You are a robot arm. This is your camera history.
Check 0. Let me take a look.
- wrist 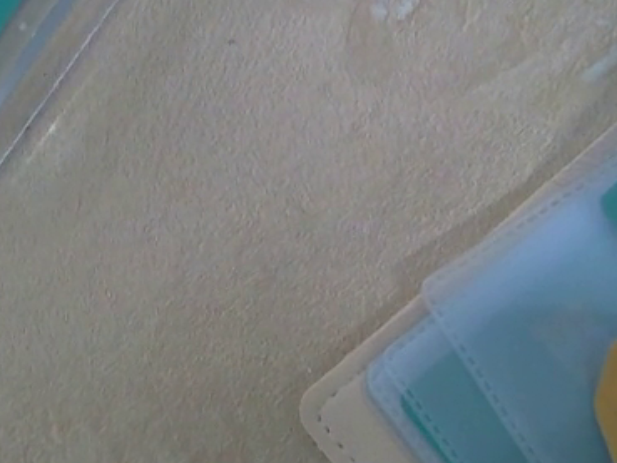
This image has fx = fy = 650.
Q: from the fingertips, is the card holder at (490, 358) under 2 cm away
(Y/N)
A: N
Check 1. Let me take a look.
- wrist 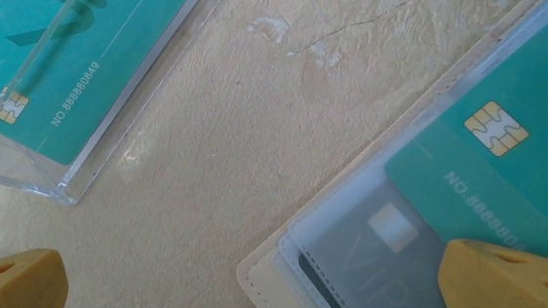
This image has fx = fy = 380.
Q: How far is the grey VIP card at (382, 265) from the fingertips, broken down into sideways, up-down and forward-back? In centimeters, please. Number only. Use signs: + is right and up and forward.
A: (+3.6, -0.8, +0.6)
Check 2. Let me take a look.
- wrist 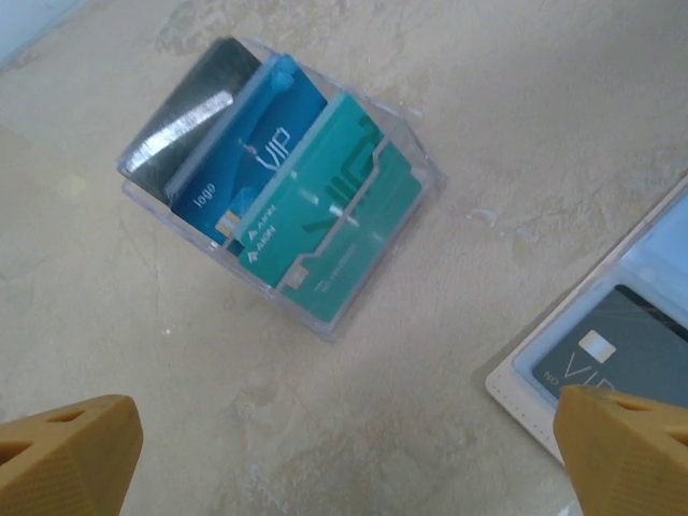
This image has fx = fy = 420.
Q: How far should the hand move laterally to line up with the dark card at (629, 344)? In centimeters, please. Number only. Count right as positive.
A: +11.4
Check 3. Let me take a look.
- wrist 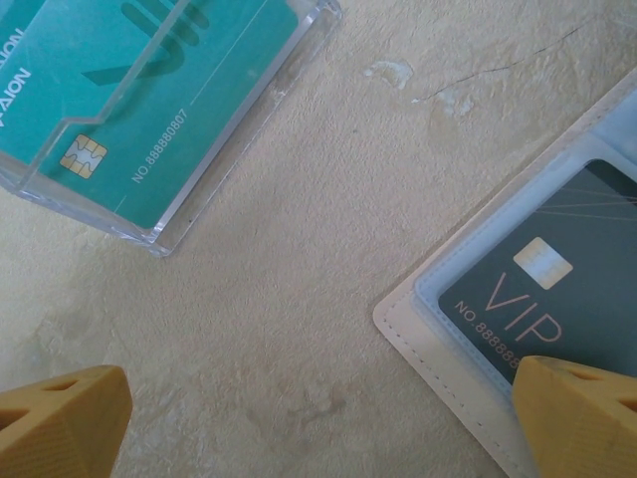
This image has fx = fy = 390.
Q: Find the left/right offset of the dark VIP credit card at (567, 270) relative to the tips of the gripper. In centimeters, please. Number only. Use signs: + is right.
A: +6.3
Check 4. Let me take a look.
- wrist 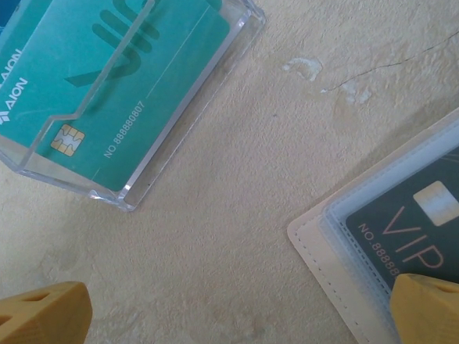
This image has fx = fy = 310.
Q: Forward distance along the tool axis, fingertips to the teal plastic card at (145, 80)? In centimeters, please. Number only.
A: 5.6
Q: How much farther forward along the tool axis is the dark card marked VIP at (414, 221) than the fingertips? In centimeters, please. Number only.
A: 1.2
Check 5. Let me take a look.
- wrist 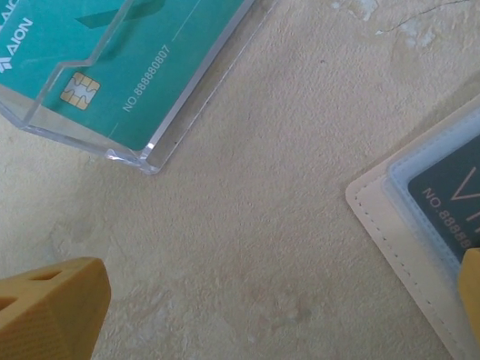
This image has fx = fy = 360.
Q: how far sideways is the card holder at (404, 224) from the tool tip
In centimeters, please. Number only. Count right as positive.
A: +3.7
